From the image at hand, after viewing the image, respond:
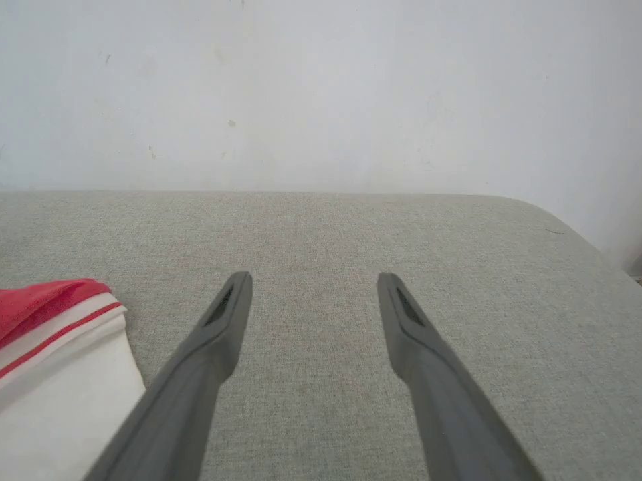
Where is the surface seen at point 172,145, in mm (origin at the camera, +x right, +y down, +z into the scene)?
(-225, -142, 490)

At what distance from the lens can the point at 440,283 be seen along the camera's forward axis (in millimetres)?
276

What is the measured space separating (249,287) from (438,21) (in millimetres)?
467

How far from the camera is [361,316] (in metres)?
0.24

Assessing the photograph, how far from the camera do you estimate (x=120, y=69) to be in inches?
16.53

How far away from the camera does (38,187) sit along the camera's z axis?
0.51m

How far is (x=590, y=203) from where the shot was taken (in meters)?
0.62

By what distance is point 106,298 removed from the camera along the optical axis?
0.21 m

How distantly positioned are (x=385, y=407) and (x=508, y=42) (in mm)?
494

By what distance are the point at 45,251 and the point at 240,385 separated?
20.9 centimetres

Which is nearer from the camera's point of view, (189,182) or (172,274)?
(172,274)

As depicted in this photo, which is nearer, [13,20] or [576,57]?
[13,20]

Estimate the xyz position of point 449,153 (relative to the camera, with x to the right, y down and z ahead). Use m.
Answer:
(0.208, -0.141, 0.539)

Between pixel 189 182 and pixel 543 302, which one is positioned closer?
pixel 543 302

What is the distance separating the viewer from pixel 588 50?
45.4cm

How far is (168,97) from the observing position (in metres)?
0.45

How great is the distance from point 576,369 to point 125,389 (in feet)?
0.92

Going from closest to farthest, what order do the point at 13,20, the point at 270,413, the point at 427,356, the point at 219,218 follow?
the point at 427,356
the point at 270,413
the point at 219,218
the point at 13,20

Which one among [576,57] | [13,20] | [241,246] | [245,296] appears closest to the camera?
[245,296]

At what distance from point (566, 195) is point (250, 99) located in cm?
58.3

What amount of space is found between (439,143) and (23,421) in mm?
557

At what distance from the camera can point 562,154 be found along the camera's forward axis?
1.820ft

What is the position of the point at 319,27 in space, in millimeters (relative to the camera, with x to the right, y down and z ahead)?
(-3, -270, 412)
